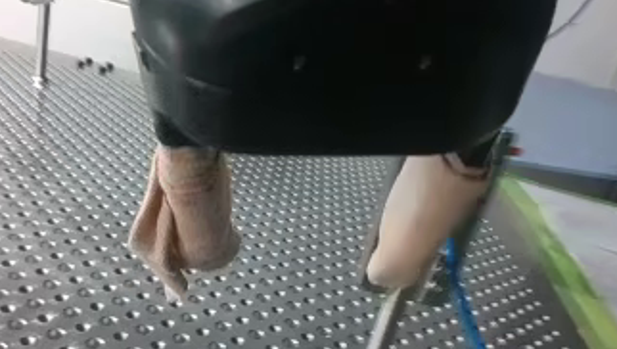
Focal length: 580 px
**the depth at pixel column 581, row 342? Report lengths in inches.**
16.9 inches

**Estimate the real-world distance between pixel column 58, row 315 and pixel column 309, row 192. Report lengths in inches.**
11.9 inches

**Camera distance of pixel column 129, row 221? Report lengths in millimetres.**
420 millimetres

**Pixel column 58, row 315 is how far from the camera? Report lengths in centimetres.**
30.3 centimetres

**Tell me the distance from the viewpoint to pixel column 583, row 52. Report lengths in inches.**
53.3 inches

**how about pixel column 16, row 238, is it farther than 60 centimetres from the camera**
No

